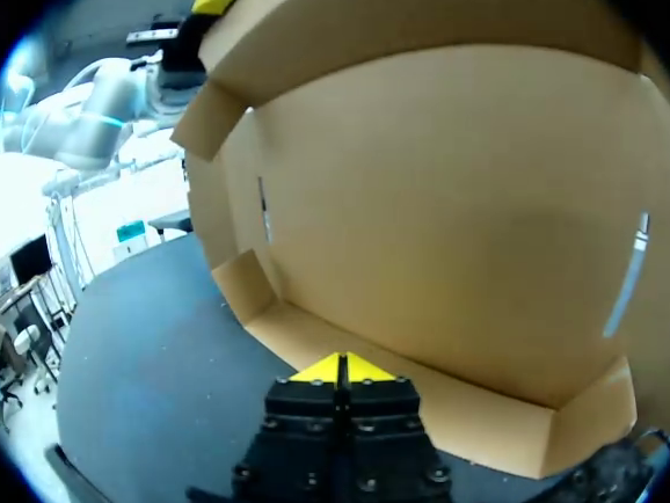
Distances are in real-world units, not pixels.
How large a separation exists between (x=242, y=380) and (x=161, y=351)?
7.7cm

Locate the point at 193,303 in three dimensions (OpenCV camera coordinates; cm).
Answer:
(-13.5, 4.7, 19.9)

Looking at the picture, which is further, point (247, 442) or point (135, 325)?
point (135, 325)

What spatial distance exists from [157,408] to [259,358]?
2.81 inches

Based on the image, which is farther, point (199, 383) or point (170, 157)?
point (170, 157)

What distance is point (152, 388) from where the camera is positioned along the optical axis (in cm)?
9.6

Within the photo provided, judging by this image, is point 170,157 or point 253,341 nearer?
point 253,341

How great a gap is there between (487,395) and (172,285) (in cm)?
31.1

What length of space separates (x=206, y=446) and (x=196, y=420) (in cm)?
1.8

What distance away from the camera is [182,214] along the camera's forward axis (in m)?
1.267

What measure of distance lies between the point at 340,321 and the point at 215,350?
0.278 feet

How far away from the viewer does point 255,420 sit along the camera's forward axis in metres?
0.086

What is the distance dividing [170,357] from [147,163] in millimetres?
2161

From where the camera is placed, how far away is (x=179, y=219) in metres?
1.042

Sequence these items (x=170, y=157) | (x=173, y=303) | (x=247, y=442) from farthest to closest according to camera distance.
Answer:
(x=170, y=157)
(x=173, y=303)
(x=247, y=442)

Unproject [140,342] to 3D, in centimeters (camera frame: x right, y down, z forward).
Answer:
(-15.6, 7.0, 13.7)

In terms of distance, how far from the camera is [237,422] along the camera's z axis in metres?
0.084

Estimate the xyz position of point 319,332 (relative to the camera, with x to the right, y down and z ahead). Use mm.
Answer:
(-10, 51, 147)

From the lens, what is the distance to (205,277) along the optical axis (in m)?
0.256

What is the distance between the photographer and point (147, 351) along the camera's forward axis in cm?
12.8

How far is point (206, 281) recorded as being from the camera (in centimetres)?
24.5

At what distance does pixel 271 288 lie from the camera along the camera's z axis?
18.7 centimetres

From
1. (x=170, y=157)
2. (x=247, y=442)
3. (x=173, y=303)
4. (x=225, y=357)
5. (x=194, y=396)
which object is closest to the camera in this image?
(x=247, y=442)
